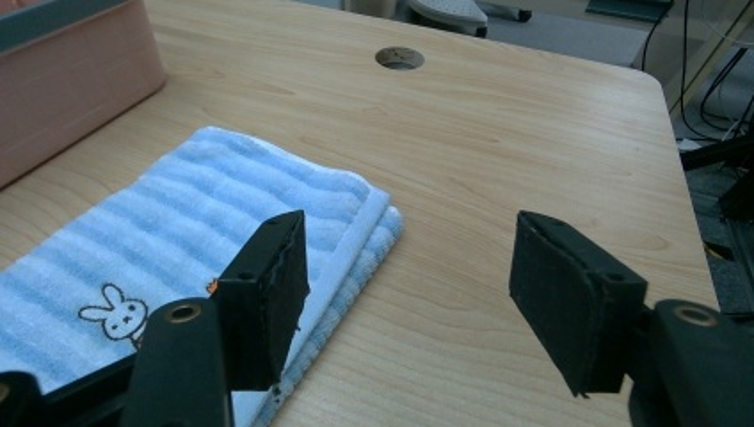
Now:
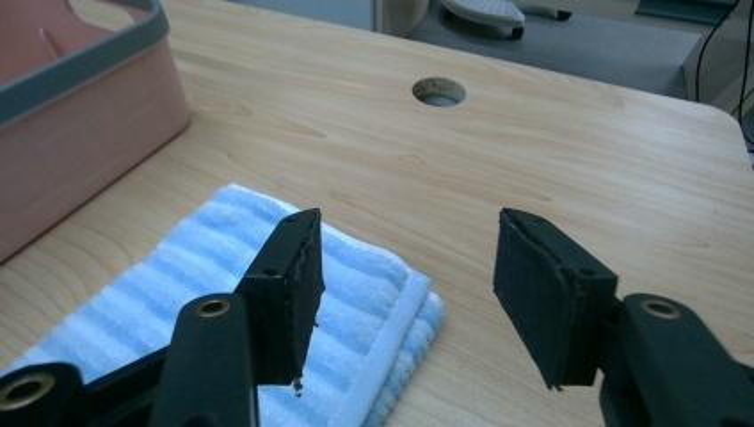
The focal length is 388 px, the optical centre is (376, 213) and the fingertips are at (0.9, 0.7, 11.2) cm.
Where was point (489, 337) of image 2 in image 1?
[444, 245]
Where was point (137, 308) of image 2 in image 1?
[122, 223]
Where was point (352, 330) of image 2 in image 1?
[321, 234]
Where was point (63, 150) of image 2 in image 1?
[44, 92]
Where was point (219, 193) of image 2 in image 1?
[197, 133]
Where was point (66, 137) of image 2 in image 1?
[48, 80]
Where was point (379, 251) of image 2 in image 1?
[344, 172]
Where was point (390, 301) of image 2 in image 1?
[353, 209]
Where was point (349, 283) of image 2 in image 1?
[317, 201]
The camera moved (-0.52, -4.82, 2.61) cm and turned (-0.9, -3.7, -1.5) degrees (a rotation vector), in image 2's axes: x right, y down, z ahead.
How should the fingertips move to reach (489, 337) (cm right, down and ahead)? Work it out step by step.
Match in image 1: (444, 245)
Lens distortion: small
With the camera's turn undone = (444, 245) rotated by (0.9, 3.7, 1.5) degrees = (469, 241)
Parallax in y = 241 − 337 = -96 px
Pixels from centre = 241 − 213 = 28 px
Depth = (focal length × move down − pixels from centre × move ahead) / parallax = (388 × (-4.82) − 28 × 2.61) / (-96) = (-1870.16 − 73.08) / (-96) = -1943.24 / (-96) = 20.2 cm
Right of the camera = (x − centre x) × depth / focal length = (489 − 376) × 20.2 / 388 = 5.9 cm
Down from the camera = (y − centre y) × depth / focal length = (337 − 213) × 20.2 / 388 = 6.5 cm
From the fingertips = (right, down, depth) − fingertips = (5.9, 6.5, 20.2) − (0.9, 0.7, 11.2) = (5.0, 5.8, 9.0) cm
Is that point where the fingertips would close? no
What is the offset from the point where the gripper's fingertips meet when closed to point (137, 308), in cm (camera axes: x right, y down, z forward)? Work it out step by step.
Match in image 1: (122, 223)
Lens distortion: small
With the camera's turn undone = (122, 223) rotated by (0.9, 3.7, 1.5) degrees = (156, 211)
Parallax in y = 211 − 308 = -97 px
Pixels from centre = 211 − 213 = -2 px
Depth = (focal length × move down − pixels from centre × move ahead) / parallax = (388 × (-4.82) − (-2) × 2.61) / (-97) = (-1870.16 − (-5.22)) / (-97) = -1864.94 / (-97) = 19.2 cm
Right of the camera = (x − centre x) × depth / focal length = (137 − 376) × 19.2 / 388 = -11.8 cm
Down from the camera = (y − centre y) × depth / focal length = (308 − 213) × 19.2 / 388 = 4.7 cm
From the fingertips = (right, down, depth) − fingertips = (-11.8, 4.7, 19.2) − (0.9, 0.7, 11.2) = (-12.7, 4.0, 8.0) cm
Is that point where the fingertips would close? no
